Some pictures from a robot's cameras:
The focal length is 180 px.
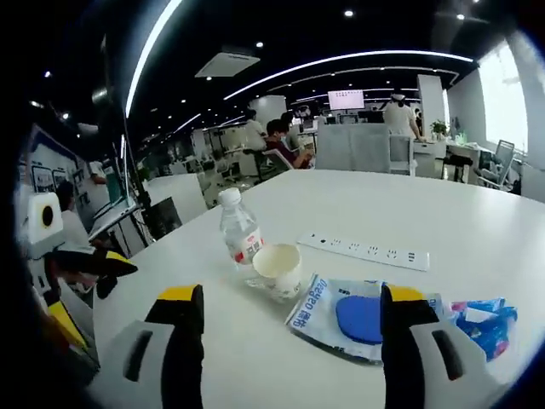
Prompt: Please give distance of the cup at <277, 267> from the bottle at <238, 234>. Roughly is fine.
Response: 79 mm

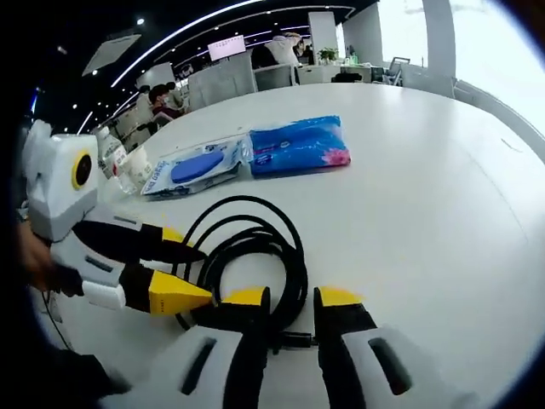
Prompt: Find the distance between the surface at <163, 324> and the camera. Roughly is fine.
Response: 120 mm

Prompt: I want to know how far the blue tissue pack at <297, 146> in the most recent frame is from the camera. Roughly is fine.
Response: 235 mm

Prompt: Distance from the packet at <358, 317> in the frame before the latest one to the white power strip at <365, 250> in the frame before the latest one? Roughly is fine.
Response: 174 mm

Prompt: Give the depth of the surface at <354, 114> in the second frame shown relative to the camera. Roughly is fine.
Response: 380 mm

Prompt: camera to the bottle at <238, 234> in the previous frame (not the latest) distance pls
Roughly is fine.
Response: 274 mm

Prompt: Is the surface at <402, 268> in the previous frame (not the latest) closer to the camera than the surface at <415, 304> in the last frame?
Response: No

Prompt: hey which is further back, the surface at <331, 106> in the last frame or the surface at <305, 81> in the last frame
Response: The surface at <305, 81> in the last frame

